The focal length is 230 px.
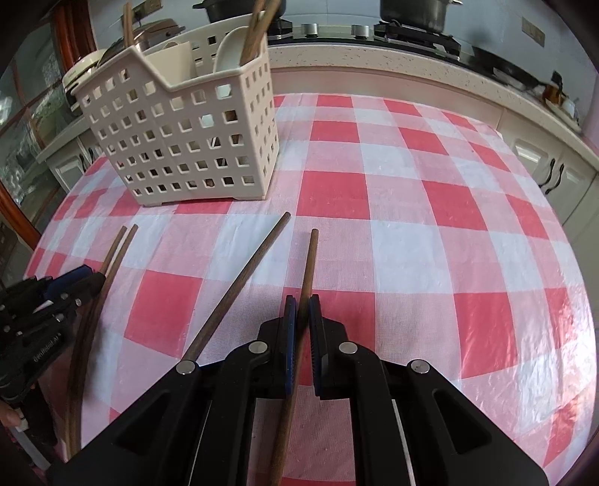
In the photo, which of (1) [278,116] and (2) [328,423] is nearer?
(2) [328,423]

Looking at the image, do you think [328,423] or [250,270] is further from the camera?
[250,270]

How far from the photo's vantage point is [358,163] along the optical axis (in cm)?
21.0

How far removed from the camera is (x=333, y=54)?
0.882 feet

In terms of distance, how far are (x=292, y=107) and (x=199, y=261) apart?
275 mm

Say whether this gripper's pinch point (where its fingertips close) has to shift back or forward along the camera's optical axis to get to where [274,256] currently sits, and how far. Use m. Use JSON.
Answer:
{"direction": "forward", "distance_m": 0.026}

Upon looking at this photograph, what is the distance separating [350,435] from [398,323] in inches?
2.78

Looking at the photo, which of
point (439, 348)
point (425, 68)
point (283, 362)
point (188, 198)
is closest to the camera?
point (283, 362)

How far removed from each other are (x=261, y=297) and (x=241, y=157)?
0.316 feet

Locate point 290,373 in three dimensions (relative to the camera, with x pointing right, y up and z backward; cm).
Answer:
(-0.4, -4.4, -7.2)

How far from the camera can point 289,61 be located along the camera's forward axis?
0.286 m

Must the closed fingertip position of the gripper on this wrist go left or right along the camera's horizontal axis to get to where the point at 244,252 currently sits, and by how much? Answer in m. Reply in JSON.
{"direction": "left", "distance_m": 0.041}

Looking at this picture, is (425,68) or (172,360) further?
(425,68)

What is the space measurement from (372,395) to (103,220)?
30.3cm

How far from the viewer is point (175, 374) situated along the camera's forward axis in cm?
6.1

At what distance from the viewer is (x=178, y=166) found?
156mm

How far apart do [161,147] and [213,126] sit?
0.166 feet

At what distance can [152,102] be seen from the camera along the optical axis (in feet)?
0.350

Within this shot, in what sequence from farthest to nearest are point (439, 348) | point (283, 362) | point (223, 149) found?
point (223, 149), point (439, 348), point (283, 362)

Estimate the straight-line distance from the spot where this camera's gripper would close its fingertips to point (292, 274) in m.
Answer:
0.027

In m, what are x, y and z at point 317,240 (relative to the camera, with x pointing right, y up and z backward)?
(0.011, 0.005, -0.160)

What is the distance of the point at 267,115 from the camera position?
16.5 cm

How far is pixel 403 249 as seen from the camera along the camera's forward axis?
15.2cm

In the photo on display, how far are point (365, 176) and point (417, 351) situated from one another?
0.152 metres

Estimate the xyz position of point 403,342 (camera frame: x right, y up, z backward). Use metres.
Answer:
(0.059, -0.055, -0.116)

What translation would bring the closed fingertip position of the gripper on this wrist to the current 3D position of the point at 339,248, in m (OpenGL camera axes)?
(0.025, 0.036, -0.026)

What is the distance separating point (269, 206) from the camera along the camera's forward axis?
0.182 m
